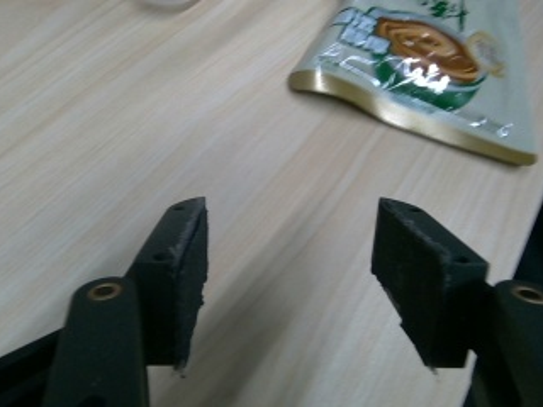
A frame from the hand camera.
Q: Please report the distance between the lens and point (104, 211).
A: Roughly 0.137 m
Q: At what distance from the camera does point (206, 100) appear?
A: Roughly 0.165 m
Q: How far is point (380, 153) from where the picture was taken?
A: Roughly 0.173 m
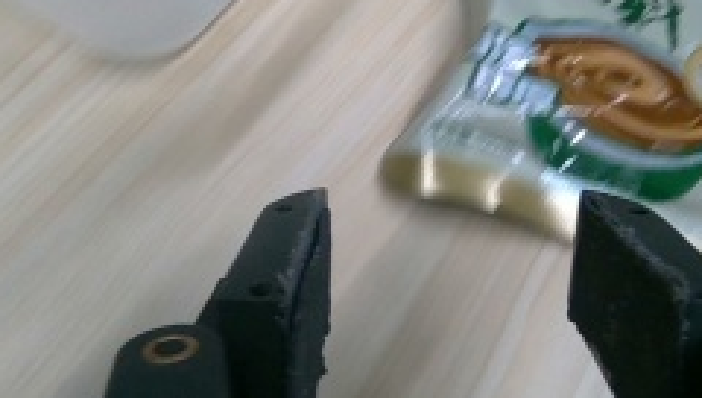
Q: Please report the distance between the lens and point (171, 71).
A: Roughly 0.177 m
Q: At what distance from the camera does point (416, 364) appear?
A: Roughly 0.151 m
Q: How far is point (349, 100) from where the picture was taken?
A: Roughly 0.181 m
